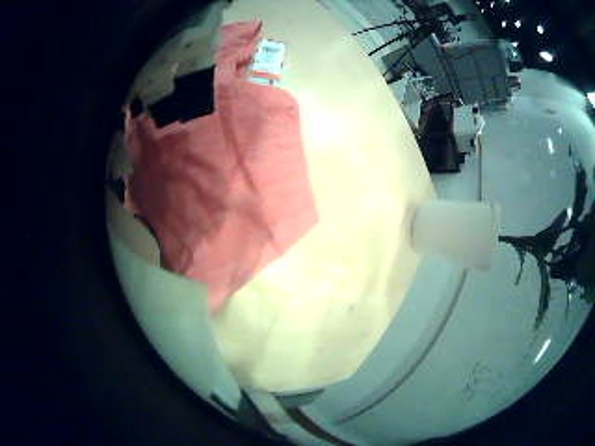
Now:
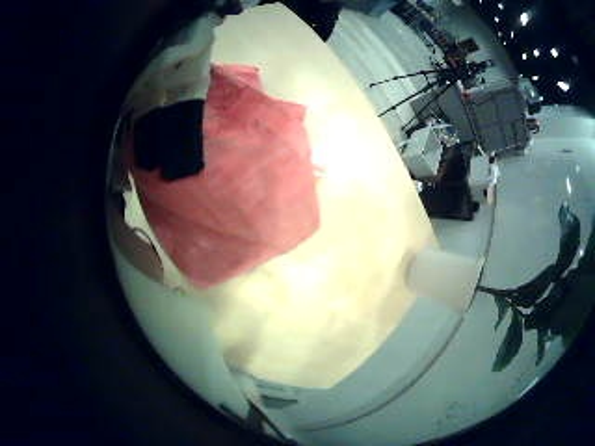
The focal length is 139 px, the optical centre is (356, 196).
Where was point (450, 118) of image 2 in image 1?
[427, 71]
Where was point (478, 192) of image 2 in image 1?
[464, 142]
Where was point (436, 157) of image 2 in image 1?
[416, 109]
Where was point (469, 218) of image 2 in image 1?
[456, 169]
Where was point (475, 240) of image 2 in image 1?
[463, 191]
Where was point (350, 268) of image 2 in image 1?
[342, 236]
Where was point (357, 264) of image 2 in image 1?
[352, 228]
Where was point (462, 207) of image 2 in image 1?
[447, 159]
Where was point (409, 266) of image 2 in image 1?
[413, 221]
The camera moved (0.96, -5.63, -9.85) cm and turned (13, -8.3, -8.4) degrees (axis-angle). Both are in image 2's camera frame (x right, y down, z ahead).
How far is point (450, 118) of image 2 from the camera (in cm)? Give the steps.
Match in image 1: (427, 71)
Lens distortion: too large to triangulate
Depth by eye ≈ 141.7 cm
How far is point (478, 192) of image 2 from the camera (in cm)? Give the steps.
Match in image 1: (464, 142)
Lens distortion: too large to triangulate
Depth by eye ≈ 82.6 cm
